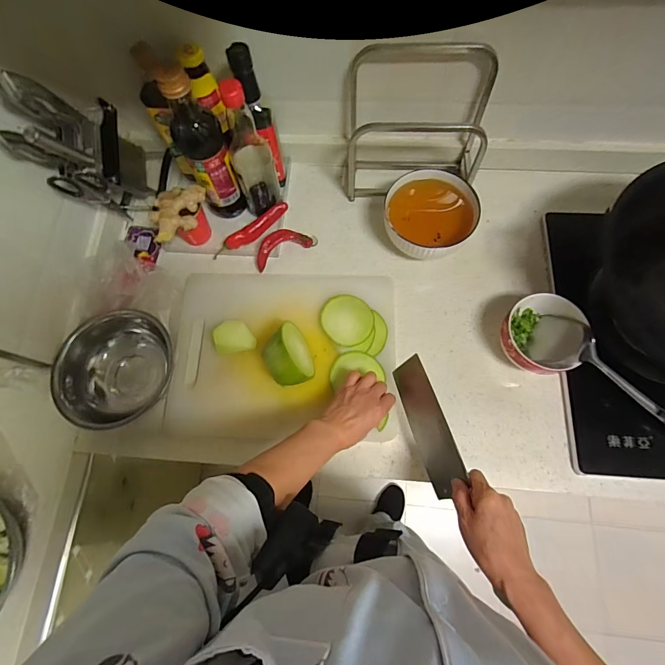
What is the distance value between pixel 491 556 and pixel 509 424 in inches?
9.93

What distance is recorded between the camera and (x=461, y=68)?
1.880 ft

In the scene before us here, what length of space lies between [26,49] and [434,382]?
76.2 centimetres

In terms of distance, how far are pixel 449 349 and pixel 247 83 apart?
1.698ft

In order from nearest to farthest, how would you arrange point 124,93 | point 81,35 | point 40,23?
point 40,23 < point 81,35 < point 124,93

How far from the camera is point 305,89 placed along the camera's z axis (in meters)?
0.66

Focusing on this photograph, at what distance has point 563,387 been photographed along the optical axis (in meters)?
0.59

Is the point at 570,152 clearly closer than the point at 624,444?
No

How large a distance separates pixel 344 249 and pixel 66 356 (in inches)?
19.32

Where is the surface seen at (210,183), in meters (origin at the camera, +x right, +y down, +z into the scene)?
(-0.208, -0.254, 0.632)

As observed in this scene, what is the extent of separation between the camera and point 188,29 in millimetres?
587

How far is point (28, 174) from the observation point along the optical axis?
534 millimetres

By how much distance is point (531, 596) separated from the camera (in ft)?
1.15

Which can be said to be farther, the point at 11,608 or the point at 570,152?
the point at 570,152

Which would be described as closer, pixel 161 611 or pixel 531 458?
pixel 161 611

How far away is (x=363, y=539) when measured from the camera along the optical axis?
412mm

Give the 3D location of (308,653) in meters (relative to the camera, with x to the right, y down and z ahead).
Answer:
(-0.013, 0.169, 0.195)

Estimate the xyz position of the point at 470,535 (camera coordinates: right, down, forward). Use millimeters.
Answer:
(149, 219, 400)

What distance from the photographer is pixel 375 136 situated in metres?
0.70

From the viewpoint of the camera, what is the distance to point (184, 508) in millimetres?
309

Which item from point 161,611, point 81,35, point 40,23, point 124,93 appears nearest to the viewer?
point 161,611

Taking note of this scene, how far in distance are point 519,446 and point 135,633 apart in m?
0.54

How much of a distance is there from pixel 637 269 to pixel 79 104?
91.0cm
